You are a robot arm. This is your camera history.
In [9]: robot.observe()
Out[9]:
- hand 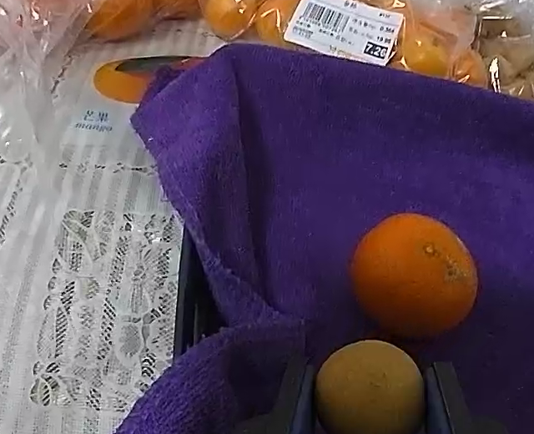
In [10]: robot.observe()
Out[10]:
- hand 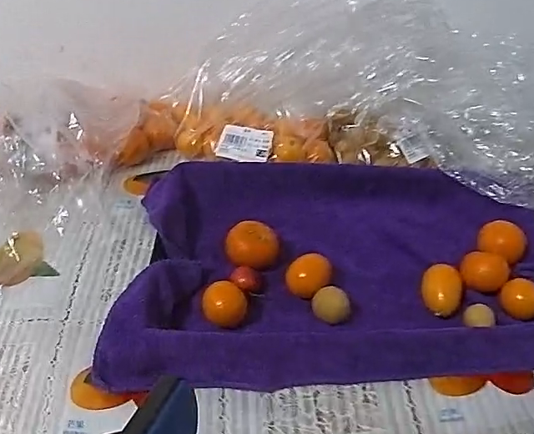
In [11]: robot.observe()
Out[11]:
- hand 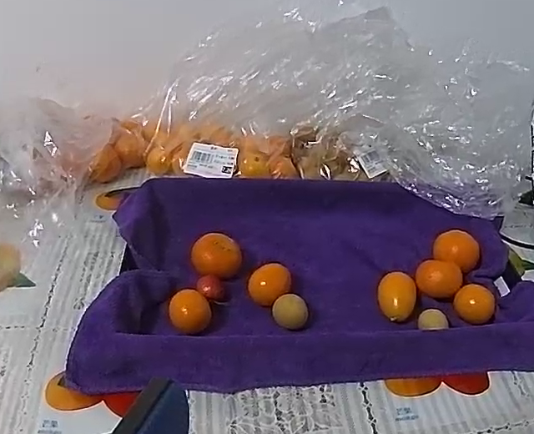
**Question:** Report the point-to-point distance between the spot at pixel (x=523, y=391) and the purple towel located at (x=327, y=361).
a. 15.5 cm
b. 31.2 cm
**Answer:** a

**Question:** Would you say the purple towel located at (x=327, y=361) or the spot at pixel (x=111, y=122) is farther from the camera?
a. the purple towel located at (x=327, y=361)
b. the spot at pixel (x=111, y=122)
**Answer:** b

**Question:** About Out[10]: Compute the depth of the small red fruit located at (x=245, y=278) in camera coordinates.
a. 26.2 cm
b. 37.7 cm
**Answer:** b

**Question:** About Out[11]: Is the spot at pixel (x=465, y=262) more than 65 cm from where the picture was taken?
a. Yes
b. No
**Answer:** b

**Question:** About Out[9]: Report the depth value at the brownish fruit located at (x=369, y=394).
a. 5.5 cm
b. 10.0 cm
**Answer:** b

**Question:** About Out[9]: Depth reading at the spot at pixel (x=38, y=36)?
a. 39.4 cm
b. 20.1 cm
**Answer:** b

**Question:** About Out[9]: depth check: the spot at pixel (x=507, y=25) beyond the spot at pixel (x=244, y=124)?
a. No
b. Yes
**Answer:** b

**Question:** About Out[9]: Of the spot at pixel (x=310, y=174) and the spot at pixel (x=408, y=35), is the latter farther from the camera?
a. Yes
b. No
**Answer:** a

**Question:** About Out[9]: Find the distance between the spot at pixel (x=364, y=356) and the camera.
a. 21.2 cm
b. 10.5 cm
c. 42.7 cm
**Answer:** b

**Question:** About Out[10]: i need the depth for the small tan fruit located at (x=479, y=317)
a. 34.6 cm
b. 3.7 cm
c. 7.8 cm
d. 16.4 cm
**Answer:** a

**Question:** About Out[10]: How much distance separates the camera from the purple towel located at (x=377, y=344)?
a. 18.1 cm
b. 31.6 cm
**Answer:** b

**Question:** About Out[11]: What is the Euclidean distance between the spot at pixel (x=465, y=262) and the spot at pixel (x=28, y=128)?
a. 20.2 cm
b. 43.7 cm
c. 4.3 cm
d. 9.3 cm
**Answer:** b

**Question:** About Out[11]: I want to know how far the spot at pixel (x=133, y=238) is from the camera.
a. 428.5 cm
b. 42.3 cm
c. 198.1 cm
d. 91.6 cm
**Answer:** b

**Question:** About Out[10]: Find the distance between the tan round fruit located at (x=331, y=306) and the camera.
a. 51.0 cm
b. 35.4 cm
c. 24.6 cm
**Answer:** b

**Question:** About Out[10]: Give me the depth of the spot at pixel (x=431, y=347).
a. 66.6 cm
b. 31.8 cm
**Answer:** b

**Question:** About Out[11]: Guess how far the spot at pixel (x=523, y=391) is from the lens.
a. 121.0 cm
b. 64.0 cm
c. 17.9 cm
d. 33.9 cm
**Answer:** d

